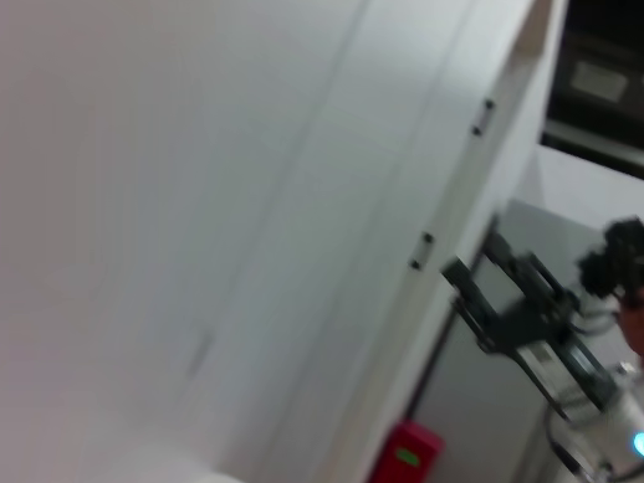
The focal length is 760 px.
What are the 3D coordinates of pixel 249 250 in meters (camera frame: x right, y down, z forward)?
(-0.062, 0.007, 0.639)

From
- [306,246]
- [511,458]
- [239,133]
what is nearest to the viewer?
[239,133]

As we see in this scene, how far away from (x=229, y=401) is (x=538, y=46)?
54.23 inches

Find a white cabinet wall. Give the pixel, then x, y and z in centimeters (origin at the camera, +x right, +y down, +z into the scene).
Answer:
(178, 194), at (-9.1, -3.0, 47.9)

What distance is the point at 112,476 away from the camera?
58.5 centimetres

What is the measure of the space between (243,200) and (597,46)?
319.0 centimetres

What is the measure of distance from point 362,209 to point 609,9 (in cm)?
283.5

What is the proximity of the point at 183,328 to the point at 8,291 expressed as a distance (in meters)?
0.223

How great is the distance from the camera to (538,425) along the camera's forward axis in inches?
130.00

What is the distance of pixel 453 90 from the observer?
1156 mm

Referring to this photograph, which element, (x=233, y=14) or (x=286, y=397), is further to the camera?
(x=286, y=397)

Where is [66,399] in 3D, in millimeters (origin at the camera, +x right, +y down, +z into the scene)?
(-157, 97, 466)

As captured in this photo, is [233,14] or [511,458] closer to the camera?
[233,14]

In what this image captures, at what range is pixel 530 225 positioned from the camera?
10.515ft

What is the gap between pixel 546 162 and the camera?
326.7 centimetres

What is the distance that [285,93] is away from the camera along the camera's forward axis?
56.7cm

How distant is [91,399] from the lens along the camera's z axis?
1.627 ft

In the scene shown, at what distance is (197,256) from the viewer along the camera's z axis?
546 mm
